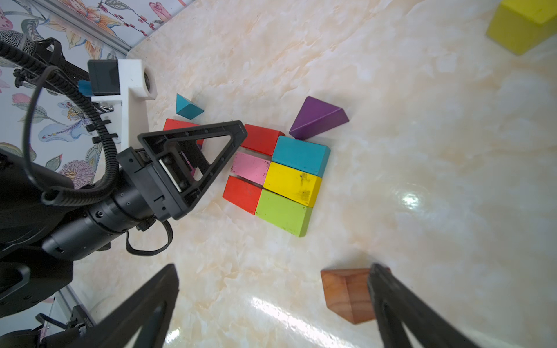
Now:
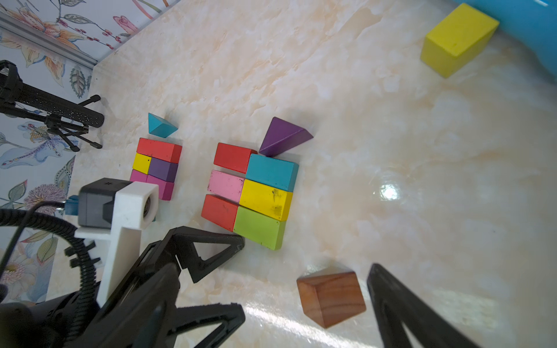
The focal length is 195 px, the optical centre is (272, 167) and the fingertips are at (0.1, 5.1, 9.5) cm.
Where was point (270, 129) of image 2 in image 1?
[302, 110]
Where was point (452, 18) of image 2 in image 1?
out of view
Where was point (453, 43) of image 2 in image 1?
[537, 9]
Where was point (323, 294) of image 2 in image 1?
[354, 287]
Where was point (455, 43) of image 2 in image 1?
[539, 9]
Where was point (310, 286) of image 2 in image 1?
[339, 277]
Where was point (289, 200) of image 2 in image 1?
[318, 186]
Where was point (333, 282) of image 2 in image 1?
[365, 275]
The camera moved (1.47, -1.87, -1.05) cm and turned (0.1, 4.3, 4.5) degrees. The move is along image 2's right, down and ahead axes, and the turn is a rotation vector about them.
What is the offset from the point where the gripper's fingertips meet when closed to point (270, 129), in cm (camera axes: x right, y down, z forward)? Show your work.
Same point in image 1: (302, 110)
Lens distortion: small
With the camera's turn undone = (302, 110) rotated by (-0.1, -4.3, -4.5) degrees = (283, 109)
Shift in y = 109 - 129 = -20 px
Pixels from centre = 109 - 167 = -58 px
Depth = (focal length × move down - pixels from centre × move ahead) / shift = (195 × (-1.87) - (-58) × (-1.05)) / (-20) = (-364.65 - 60.9) / (-20) = -425.55 / (-20) = 21.3 cm
Right of the camera ≈ -0.2 cm
Down from the camera ≈ -3.8 cm
From the fingertips = (right, down, depth) - fingertips = (-0.2, -3.8, 21.3) - (0.1, 5.1, 9.5) = (-0.3, -8.9, 11.8) cm
Between the fingers? no
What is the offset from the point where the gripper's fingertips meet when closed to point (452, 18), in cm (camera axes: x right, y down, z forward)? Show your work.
Same point in image 1: out of view, so can't triangulate
Depth ≈ 14.7 cm
Right of the camera ≈ 13.7 cm
Down from the camera ≈ -10.5 cm
From the fingertips = (right, down, depth) - fingertips = (13.7, -10.5, 14.7) - (0.1, 5.1, 9.5) = (13.6, -15.6, 5.2) cm
Between the fingers? no
